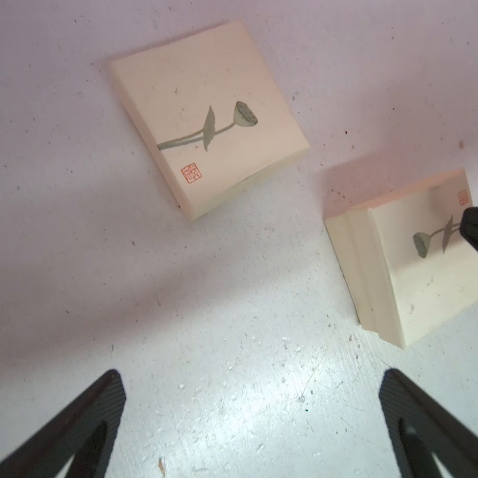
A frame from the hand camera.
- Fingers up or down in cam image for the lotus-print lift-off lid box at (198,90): up
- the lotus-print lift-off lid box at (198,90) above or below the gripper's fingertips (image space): above
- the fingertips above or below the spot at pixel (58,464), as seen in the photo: above
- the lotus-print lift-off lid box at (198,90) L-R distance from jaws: 3.0 cm left
